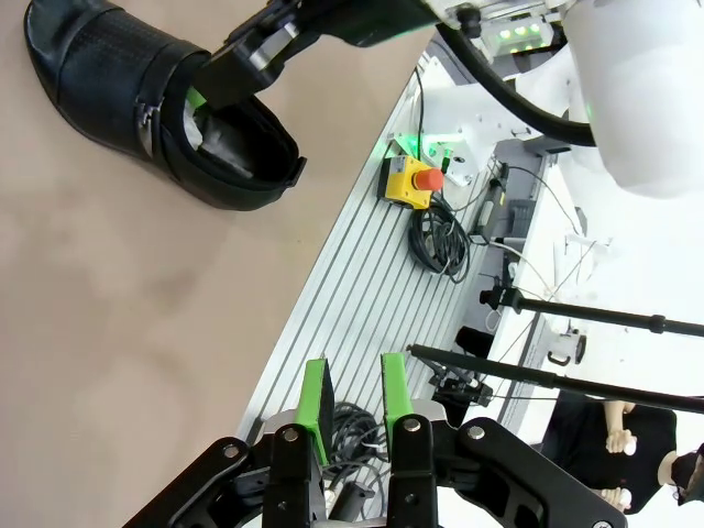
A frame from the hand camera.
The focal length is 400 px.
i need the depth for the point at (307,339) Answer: 0.602 metres
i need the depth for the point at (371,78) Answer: 0.457 metres
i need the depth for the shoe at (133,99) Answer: 0.222 metres
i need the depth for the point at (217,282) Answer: 0.351 metres
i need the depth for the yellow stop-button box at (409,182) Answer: 0.640 metres
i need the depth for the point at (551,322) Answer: 1.053 metres
